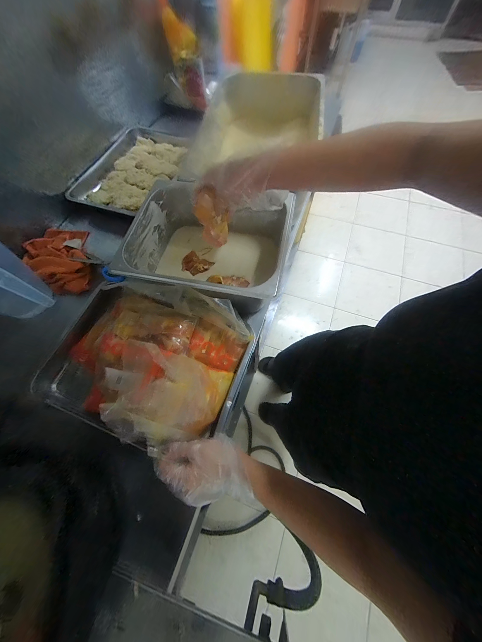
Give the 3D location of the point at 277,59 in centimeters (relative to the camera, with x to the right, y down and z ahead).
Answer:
(20.4, -145.4, 118.2)

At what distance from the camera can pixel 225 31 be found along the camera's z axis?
959 millimetres

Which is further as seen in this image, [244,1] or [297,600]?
[244,1]

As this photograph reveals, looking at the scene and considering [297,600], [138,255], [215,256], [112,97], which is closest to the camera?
[297,600]

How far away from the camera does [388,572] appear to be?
236 millimetres

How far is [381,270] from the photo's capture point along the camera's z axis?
4.755 ft

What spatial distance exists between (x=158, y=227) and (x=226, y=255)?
17.1 cm

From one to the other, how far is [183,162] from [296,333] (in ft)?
3.417

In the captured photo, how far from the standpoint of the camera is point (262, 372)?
1.237 metres

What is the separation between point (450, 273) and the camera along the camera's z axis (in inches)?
54.14

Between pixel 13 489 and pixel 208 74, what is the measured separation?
4.427 feet

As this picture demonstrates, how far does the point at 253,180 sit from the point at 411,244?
1684 mm

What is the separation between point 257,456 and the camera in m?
1.026

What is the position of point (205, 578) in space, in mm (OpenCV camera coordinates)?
(-137, 989, 816)

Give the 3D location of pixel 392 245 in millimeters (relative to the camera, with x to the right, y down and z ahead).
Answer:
(1063, -534, 1499)

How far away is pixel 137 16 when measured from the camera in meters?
0.629

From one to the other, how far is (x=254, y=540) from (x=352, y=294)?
144.5 centimetres

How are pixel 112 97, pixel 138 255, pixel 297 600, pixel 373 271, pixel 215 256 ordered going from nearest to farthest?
pixel 297 600 < pixel 138 255 < pixel 215 256 < pixel 112 97 < pixel 373 271

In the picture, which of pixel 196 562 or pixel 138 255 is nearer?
pixel 138 255

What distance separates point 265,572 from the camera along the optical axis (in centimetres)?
92.0

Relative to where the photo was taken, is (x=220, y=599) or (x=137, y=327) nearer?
(x=137, y=327)

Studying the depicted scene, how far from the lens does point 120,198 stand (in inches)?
23.95

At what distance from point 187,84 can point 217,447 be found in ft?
3.788
